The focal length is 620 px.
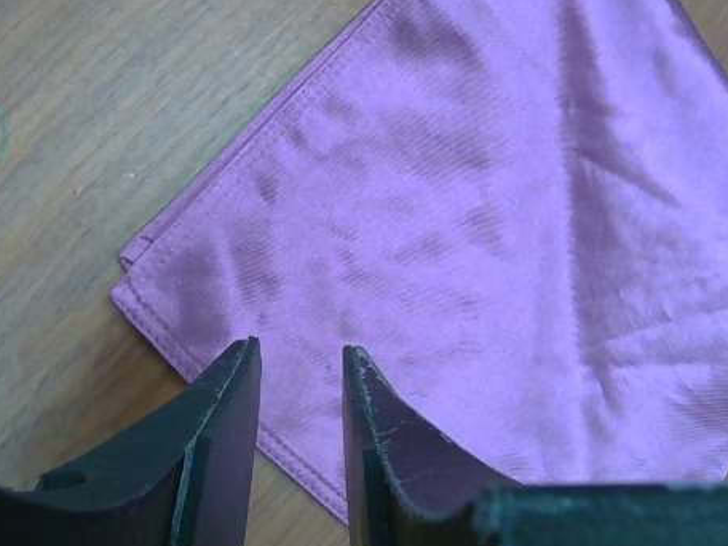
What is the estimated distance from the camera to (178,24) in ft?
0.66

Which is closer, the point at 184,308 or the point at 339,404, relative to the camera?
the point at 184,308

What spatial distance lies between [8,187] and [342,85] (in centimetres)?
11.6

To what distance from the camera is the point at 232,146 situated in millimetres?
208

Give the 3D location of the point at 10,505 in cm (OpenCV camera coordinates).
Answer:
(-2.3, 1.5, 3.9)

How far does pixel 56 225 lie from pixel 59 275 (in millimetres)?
15

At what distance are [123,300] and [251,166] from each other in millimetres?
61

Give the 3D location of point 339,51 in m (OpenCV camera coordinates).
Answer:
(-0.009, -0.080, 0.222)

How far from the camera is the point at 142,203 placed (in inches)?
7.76

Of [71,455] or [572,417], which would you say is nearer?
[71,455]

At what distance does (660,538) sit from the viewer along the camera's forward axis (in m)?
0.03

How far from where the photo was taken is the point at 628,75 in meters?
0.27

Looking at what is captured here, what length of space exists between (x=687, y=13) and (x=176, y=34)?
0.23m

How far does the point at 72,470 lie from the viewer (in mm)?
75

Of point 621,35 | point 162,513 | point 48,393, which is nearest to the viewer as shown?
point 162,513

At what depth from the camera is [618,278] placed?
268 millimetres

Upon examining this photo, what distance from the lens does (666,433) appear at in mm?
278

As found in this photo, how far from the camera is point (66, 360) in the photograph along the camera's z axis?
0.617 feet

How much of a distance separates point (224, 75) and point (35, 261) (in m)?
0.09

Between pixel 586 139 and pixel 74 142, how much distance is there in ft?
0.65

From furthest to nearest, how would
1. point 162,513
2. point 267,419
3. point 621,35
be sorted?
point 621,35 → point 267,419 → point 162,513

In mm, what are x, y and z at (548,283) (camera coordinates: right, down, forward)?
(74, 4, 254)

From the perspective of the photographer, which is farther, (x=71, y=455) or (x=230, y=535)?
(x=71, y=455)
